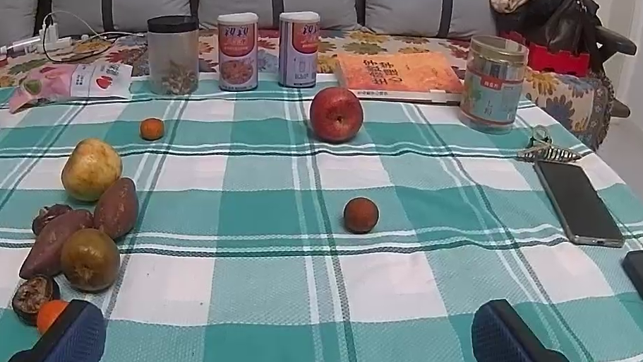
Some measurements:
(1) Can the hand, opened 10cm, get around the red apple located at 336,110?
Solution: Yes.
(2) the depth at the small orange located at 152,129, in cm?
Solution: Approx. 53.4cm.
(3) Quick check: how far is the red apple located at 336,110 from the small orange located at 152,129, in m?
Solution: Approx. 0.232m.
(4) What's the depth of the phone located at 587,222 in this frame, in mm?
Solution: Approx. 389mm.
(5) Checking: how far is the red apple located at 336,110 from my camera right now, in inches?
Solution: Approx. 20.4in.
